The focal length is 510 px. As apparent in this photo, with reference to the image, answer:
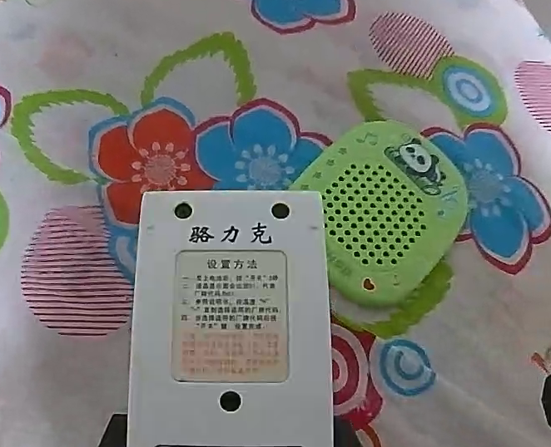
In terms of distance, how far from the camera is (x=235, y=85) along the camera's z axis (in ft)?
0.865

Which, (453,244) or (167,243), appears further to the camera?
(453,244)

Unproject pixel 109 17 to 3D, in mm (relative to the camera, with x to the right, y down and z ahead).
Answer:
(-96, -127, 279)

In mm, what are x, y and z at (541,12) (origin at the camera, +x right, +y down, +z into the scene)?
(478, -391, 775)

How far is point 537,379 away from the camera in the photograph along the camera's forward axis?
0.215 m

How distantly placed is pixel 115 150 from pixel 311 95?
0.344 ft

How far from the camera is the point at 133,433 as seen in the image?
95 mm

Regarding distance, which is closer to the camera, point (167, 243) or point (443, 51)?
point (167, 243)

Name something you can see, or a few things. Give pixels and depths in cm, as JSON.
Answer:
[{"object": "flowered tablecloth", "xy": [71, 65], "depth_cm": 26.2}, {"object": "white remote control", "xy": [228, 397], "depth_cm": 10.1}]

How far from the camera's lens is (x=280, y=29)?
28.4 centimetres

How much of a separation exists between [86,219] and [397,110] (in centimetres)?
16.9

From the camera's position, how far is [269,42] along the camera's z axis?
0.279 meters

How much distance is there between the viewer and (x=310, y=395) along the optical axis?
0.334 feet

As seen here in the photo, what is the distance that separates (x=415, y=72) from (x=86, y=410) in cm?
24.7

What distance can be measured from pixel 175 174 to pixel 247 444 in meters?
0.164

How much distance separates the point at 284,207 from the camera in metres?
0.121

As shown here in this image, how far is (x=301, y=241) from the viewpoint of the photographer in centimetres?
11.7

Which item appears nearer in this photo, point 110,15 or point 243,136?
point 243,136
